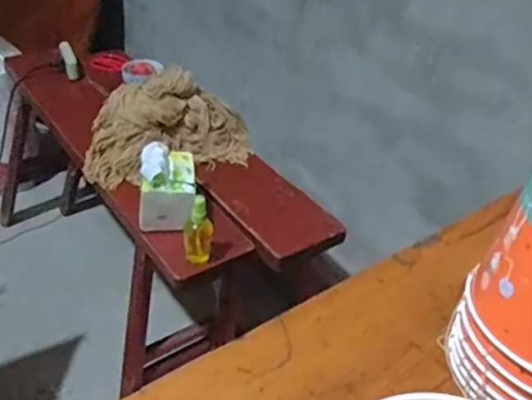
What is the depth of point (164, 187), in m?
0.996
